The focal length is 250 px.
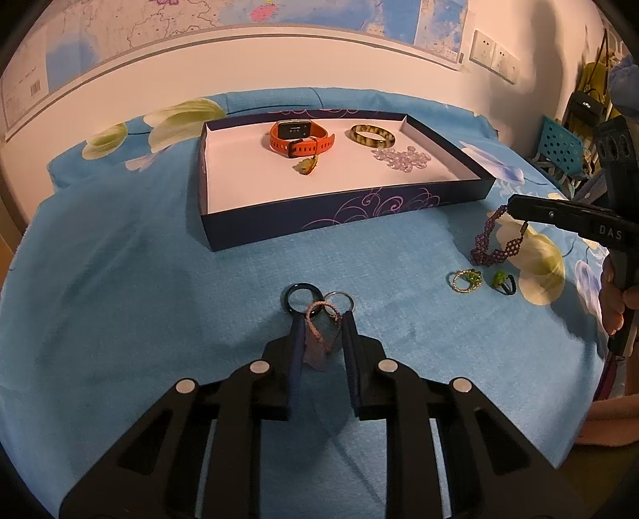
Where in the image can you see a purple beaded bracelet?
(493,244)

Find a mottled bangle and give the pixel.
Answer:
(372, 135)

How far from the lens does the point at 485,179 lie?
212mm

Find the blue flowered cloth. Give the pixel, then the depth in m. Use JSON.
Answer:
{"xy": [120, 280], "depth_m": 0.128}

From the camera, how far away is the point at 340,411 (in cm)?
10.1

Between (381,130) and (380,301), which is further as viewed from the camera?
(381,130)

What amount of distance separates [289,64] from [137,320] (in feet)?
1.25

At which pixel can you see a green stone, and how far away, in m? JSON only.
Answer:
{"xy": [501, 279], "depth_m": 0.155}

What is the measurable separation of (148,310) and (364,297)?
0.13m

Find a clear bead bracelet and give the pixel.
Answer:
(401,157)

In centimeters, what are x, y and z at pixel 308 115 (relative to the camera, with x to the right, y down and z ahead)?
(-1.8, -18.4, 28.1)

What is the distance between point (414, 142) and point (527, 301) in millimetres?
269

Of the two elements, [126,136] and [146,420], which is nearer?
[146,420]

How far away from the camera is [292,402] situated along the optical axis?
71mm

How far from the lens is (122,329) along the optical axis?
0.11 metres

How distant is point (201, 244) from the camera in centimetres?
15.8

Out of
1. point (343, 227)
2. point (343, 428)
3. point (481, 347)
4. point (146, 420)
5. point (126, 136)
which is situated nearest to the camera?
point (146, 420)

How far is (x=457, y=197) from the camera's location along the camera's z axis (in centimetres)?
21.6

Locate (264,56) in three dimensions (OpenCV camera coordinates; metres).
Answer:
(-0.084, -0.295, 0.265)

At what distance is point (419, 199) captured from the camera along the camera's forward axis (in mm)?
195

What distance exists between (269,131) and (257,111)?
7.4cm

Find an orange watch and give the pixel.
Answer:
(302, 138)

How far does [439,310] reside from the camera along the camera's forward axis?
144 mm
